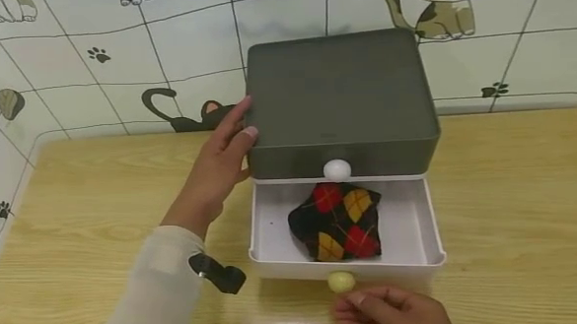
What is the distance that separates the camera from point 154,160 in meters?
0.79

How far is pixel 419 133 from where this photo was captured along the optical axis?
0.54m

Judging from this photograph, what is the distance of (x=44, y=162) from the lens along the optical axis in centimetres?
79.7

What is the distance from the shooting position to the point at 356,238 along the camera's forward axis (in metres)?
0.57

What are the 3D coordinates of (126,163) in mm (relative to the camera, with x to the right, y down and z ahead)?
(-277, 2, 786)

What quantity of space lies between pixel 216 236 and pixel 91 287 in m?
0.21

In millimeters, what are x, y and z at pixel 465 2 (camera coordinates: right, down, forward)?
(211, -220, 680)

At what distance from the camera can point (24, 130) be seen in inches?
29.68

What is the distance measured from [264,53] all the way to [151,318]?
0.40 m

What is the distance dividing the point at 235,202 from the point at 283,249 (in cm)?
23.1

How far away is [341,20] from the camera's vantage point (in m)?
0.69

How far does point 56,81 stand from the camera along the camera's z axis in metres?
0.70

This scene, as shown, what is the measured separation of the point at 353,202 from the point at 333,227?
40 millimetres

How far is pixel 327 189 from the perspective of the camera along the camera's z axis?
1.982ft

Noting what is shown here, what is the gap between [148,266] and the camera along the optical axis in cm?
44.8

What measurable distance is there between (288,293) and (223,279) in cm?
17.1

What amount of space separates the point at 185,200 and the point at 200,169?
41 mm

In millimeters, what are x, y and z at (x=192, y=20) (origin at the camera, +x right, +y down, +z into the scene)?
(-128, -215, 641)
